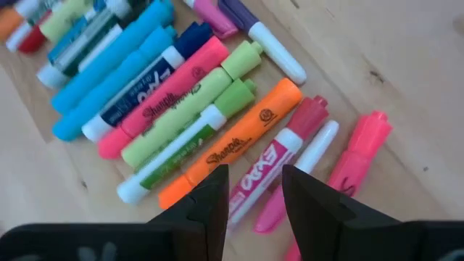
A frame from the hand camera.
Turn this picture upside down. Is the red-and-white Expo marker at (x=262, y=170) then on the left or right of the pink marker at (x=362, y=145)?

right

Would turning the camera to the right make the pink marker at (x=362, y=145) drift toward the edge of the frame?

no

